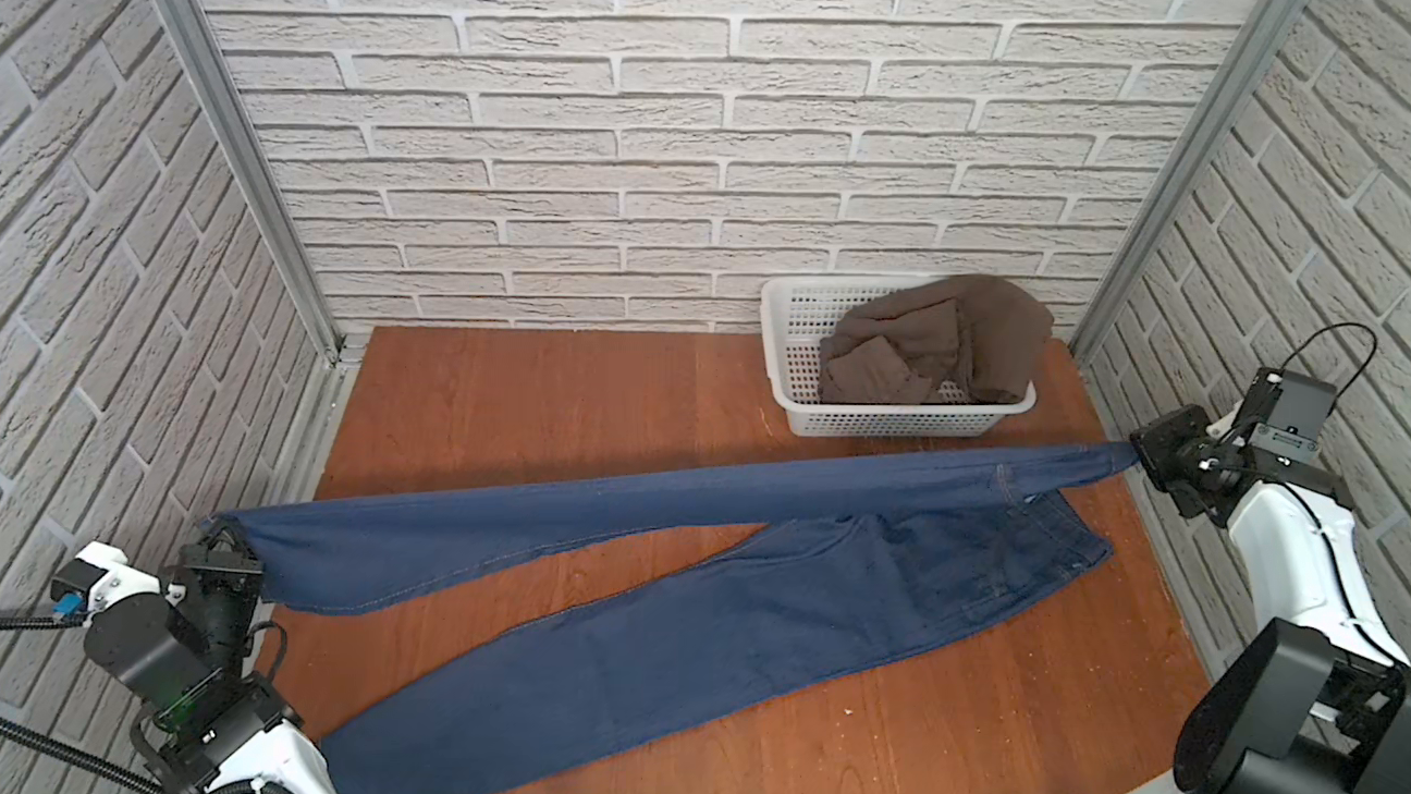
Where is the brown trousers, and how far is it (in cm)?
(966, 339), 113.9 cm
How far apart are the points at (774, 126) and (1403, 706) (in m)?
0.83
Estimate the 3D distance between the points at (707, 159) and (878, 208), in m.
0.26
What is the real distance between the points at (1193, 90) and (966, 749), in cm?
83.9
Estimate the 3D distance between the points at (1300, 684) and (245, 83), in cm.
115.3
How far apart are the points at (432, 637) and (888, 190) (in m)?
0.83
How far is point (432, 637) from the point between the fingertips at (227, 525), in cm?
27.6
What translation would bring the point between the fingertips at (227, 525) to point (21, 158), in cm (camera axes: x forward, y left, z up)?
-9.2, 12.1, 32.0
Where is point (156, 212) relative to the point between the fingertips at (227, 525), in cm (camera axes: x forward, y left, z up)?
9.5, 13.0, 32.4
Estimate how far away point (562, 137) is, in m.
1.02
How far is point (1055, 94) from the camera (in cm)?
98.0
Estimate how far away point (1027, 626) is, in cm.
94.7
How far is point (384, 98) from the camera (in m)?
0.98
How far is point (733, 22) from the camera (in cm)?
90.5
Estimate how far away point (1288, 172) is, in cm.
87.4
